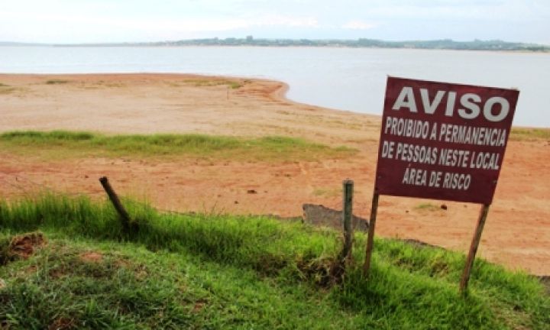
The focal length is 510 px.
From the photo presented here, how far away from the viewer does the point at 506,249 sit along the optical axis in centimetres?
654

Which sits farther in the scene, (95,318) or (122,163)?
(122,163)

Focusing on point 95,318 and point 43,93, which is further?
point 43,93

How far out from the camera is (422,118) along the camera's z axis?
11.9 ft

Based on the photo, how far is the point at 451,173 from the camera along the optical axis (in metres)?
3.73

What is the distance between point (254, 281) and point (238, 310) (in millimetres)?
492

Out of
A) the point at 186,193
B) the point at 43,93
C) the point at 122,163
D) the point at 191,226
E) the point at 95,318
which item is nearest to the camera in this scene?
the point at 95,318

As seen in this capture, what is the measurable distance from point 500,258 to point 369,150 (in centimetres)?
608

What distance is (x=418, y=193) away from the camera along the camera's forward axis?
12.3ft

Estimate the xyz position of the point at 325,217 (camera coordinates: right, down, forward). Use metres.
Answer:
(0.64, 0.65, 6.36)

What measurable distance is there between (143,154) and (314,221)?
5.66 metres

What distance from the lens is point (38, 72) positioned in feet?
142

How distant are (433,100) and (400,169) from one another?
543mm

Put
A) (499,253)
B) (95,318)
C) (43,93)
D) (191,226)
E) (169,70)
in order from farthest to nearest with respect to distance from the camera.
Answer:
1. (169,70)
2. (43,93)
3. (499,253)
4. (191,226)
5. (95,318)

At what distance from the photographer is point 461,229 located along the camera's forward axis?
7.12m

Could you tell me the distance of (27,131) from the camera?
1251cm

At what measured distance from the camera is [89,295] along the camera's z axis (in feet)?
10.5

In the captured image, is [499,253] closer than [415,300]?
No

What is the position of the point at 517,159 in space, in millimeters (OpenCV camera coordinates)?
(5588, -132, 11719)

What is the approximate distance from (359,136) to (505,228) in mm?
7143

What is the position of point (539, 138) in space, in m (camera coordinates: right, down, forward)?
(7.76, -0.77, 14.92)

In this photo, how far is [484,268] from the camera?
4.59m

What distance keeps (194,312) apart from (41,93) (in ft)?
78.0
